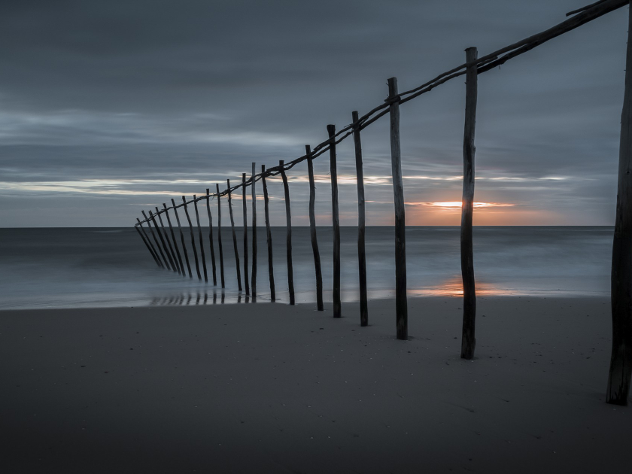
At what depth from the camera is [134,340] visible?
20.8 feet

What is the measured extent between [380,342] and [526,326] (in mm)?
2504

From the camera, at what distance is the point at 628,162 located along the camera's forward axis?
330cm

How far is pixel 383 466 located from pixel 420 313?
5.59m

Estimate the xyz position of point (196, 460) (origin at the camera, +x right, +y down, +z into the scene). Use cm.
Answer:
(-78, 147, 311)

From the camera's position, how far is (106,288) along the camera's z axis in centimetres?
1549

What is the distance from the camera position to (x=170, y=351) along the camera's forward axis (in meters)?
5.73

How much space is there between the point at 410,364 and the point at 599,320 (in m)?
4.26

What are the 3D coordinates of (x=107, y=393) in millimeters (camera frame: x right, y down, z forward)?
(-1879, 1411, 4282)

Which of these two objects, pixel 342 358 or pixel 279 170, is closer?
pixel 342 358

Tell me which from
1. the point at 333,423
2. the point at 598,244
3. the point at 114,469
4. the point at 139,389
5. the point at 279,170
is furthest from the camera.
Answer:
the point at 598,244

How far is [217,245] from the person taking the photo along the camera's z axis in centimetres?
4791

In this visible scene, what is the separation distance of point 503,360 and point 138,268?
22.1 metres

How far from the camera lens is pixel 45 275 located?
69.9 ft

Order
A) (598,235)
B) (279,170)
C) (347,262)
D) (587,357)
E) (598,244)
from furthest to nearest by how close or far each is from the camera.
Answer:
(598,235)
(598,244)
(347,262)
(279,170)
(587,357)

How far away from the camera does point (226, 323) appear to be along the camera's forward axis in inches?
295

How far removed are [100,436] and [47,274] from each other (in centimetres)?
2114

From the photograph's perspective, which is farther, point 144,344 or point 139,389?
point 144,344

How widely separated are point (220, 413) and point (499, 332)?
4.42m

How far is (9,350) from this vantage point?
19.0ft

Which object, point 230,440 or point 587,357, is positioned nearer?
point 230,440

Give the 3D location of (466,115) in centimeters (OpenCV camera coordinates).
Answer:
(152, -123, 476)

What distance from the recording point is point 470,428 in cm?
348
